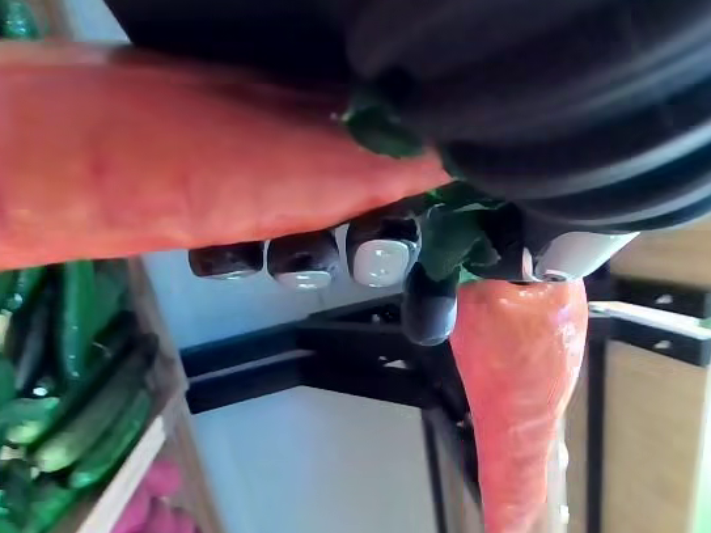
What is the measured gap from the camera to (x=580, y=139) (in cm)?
6.4

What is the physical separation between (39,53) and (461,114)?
106mm

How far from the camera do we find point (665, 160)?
0.062m

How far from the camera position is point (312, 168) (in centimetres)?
11.2

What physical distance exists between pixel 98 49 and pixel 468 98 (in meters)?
0.100

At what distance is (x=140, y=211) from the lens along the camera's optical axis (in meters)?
0.113

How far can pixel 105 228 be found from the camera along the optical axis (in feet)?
0.375

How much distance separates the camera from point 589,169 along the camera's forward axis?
65 mm

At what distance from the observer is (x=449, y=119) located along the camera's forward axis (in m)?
0.068

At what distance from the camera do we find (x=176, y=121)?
4.28 inches

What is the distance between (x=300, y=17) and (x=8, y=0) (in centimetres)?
44.2

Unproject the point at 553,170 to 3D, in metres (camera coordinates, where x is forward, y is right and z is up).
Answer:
(0.067, 0.035, 0.017)

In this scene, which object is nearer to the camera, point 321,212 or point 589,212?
point 589,212

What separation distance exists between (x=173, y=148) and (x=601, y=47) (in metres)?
0.099

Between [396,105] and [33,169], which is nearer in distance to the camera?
[396,105]

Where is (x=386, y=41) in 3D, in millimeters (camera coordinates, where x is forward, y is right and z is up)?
(67, 5, 37)

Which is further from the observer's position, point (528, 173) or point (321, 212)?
point (321, 212)

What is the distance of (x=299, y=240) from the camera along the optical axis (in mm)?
124

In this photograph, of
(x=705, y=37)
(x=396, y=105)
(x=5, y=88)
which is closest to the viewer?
(x=705, y=37)

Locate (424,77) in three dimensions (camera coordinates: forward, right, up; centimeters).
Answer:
(6.6, 1.2, 3.1)

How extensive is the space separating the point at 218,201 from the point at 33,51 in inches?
2.14

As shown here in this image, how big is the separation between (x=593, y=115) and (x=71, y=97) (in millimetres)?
114

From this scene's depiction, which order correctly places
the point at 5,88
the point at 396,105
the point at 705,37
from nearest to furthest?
1. the point at 705,37
2. the point at 396,105
3. the point at 5,88
